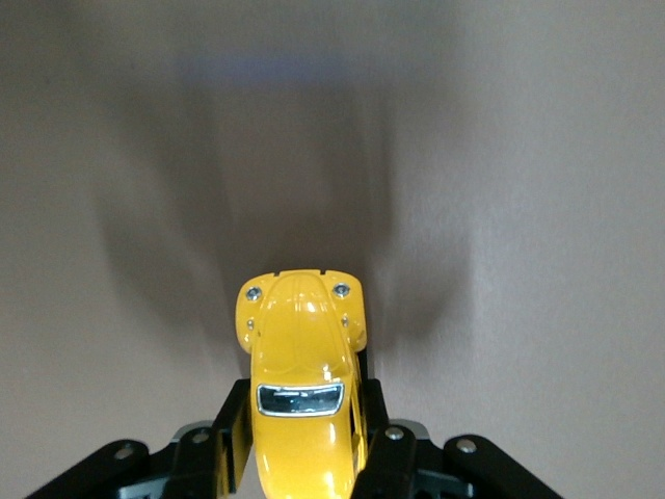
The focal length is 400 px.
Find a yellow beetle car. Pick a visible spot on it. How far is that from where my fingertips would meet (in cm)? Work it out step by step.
Where the fingertips would meet: pixel (308, 397), depth ≈ 16.4 cm
Yellow beetle car: pixel (301, 330), depth ≈ 12.9 cm
Ahead = object depth - fingertip depth = 12.9 - 16.4 = -3.5 cm
Right of the fingertips ≈ 0.0 cm
Down from the fingertips ≈ -3.4 cm
Total distance = √(ahead² + right² + down²) = √((-3.5)² + 0.0² + (-3.4)²) = 4.9 cm
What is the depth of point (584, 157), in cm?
13.6
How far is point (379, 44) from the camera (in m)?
0.132
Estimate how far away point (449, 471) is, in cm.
10.5
